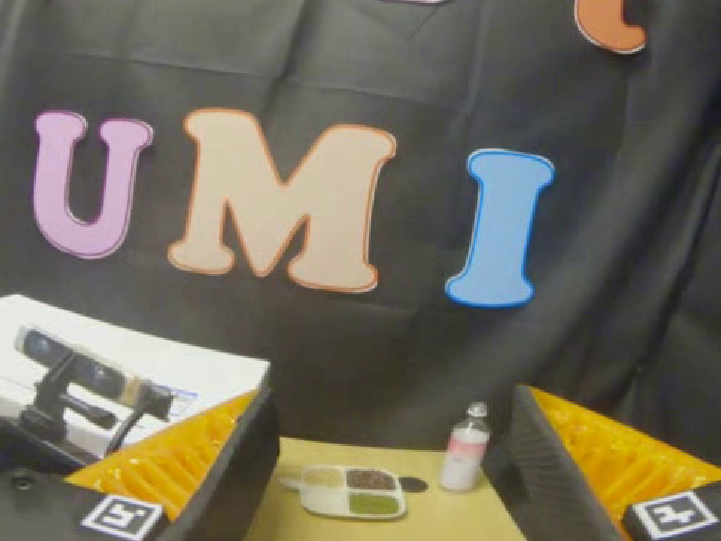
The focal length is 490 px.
the point at (580, 327) distance from viewpoint (mm)	826
depth at the divided tray @ (352, 491) (mm)	707
camera depth of the point at (526, 75) (mm)	743
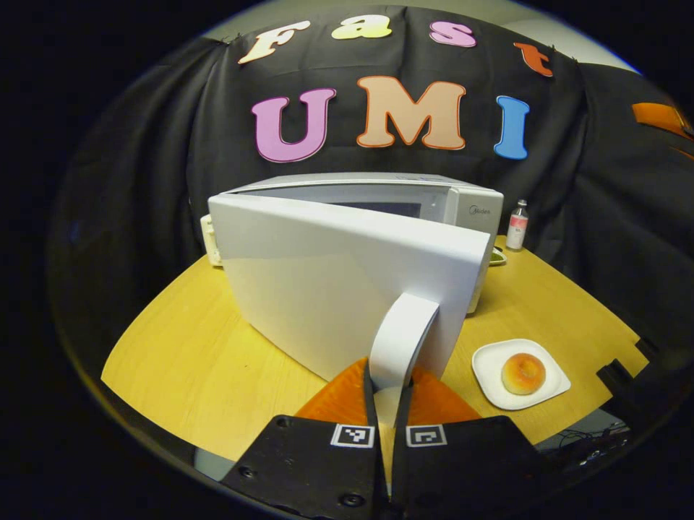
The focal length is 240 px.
the small pink-labelled bottle @ (517, 225) distance from viewpoint (mm)	556
depth at the point at (564, 245) (mm)	665
camera depth of the white microwave @ (466, 206) (mm)	262
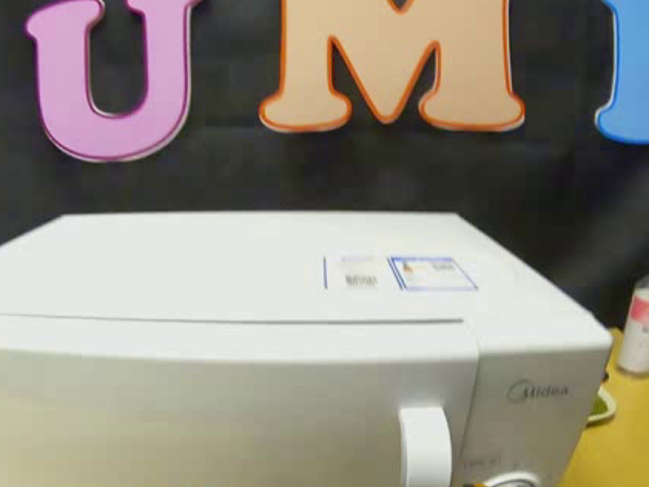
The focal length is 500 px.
the point at (187, 204) distance from viewpoint (mm)	658
depth at the point at (544, 91) (mm)	597
camera depth of the small bottle @ (646, 313) (mm)	525
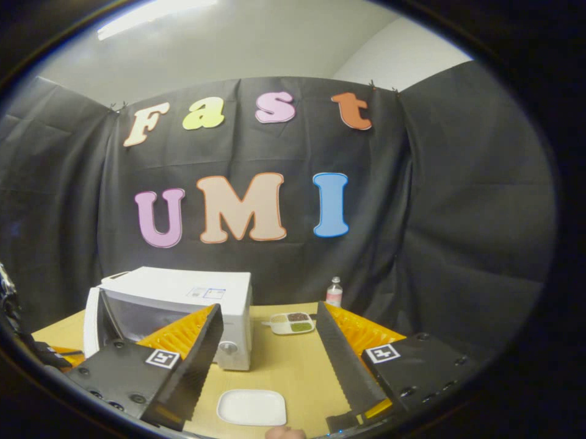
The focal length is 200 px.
the point at (252, 144) distance from viewpoint (mm)	780
depth at the microwave @ (191, 292) (mm)	404
camera depth of the bottle @ (334, 291) (mm)	705
